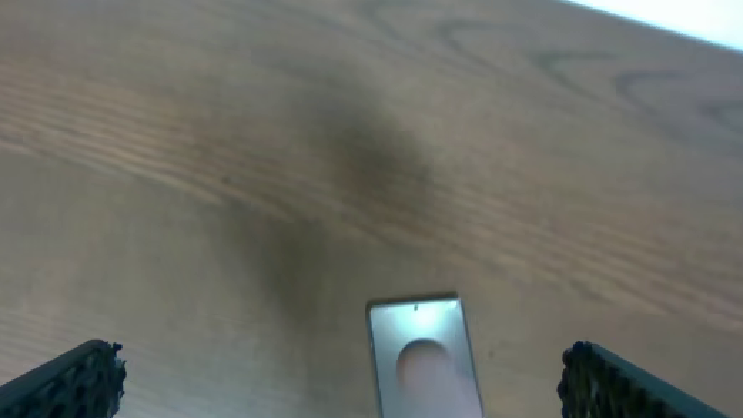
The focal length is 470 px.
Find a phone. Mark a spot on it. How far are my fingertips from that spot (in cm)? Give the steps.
Where the fingertips would meet: pixel (341, 369), depth ≈ 9.5 cm
Phone: pixel (432, 411), depth ≈ 33.5 cm
Forward = object depth - fingertip depth = 33.5 - 9.5 = 24.0 cm
Right of the fingertips ≈ 6.4 cm
Down from the fingertips ≈ 11.5 cm
Distance = sqrt(forward^2 + right^2 + down^2) = sqrt(24.0^2 + 6.4^2 + 11.5^2) = 27.4 cm
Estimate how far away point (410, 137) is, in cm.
43.3
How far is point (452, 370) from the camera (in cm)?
34.7
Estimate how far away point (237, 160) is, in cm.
39.9
